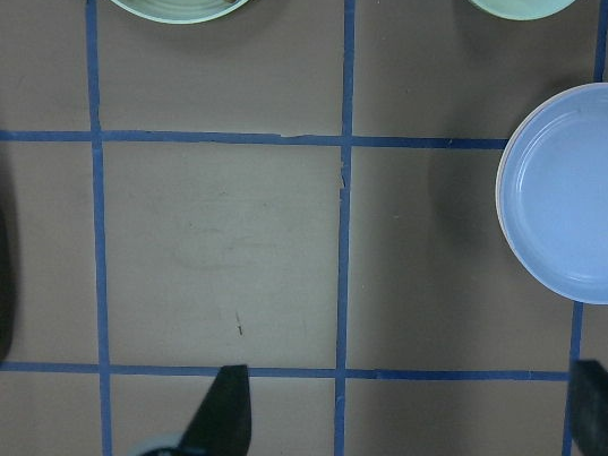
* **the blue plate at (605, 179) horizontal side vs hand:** Right.
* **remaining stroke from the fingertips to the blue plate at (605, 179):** 0.36 m.
